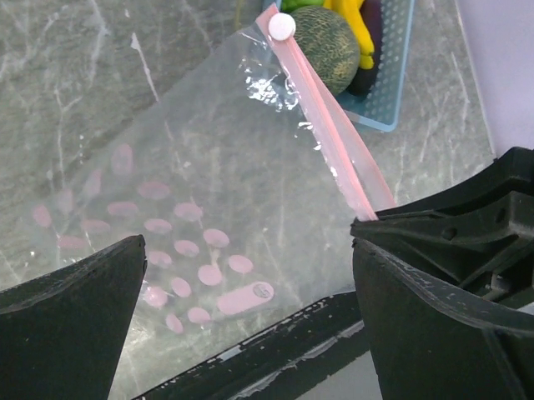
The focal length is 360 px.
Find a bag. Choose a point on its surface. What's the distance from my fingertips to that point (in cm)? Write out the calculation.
Where the fingertips would meet: at (246, 244), depth ≈ 14.9 cm
Bag: at (224, 172), depth ≈ 49.5 cm
Forward = object depth − fingertip depth = 49.5 − 14.9 = 34.6 cm
Right of the fingertips ≈ -4.4 cm
Down from the fingertips ≈ -5.8 cm
Straight-line distance = √(forward² + right² + down²) = √(34.6² + (-4.4)² + (-5.8)²) = 35.4 cm
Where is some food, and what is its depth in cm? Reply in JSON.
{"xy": [325, 37], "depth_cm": 41.7}
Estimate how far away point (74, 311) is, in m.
0.095
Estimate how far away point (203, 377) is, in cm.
47.8
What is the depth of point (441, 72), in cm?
66.5
